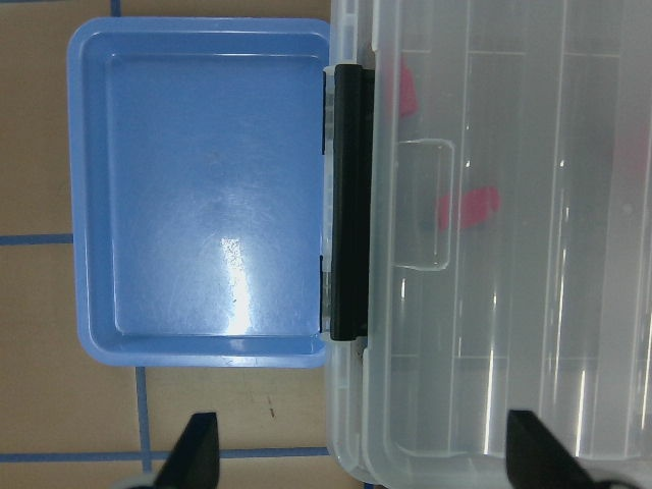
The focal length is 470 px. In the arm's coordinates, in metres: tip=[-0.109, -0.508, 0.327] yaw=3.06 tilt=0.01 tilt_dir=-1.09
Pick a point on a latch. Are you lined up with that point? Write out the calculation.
Latch: at (346, 204)
Spot straight below the gripper: (349, 311)
Error right in the picture ≈ -0.001 m
Error up in the picture ≈ 0.071 m
Picture right, in the arm's axes = (cos(yaw), sin(yaw)) = (cos(3.06), sin(3.06)) = (-0.997, 0.082)
Picture up, in the arm's axes = (-sin(yaw), cos(yaw)) = (-0.082, -0.997)
Move = error right × picture right + error up × picture up = -0.001 × (-0.997, 0.082) + 0.071 × (-0.082, -0.997) = (-0.005, -0.071) m
New position = tip + move = (-0.109, -0.508) + (-0.005, -0.071) = (-0.114, -0.579) m
Distance to move = √((-0.005)² + (-0.071)²) = 0.071 m
Lined up (within 0.02 m)? 0.071 ≥ 0.02, so no
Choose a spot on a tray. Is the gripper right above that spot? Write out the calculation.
Tray: at (205, 183)
Spot straight below the gripper: (349, 311)
Error right in the picture ≈ -0.139 m
Error up in the picture ≈ 0.092 m
Picture right, in the arm's axes = (cos(yaw), sin(yaw)) = (cos(3.06), sin(3.06)) = (-0.997, 0.082)
Picture up, in the arm's axes = (-sin(yaw), cos(yaw)) = (-0.082, -0.997)
Move = error right × picture right + error up × picture up = -0.139 × (-0.997, 0.082) + 0.092 × (-0.082, -0.997) = (0.131, -0.103) m
New position = tip + move = (-0.109, -0.508) + (0.131, -0.103) = (0.022, -0.611) m
Distance to move = √(0.131² + (-0.103)²) = 0.167 m
Lined up (within 0.02 m)? 0.167 ≥ 0.02, so no
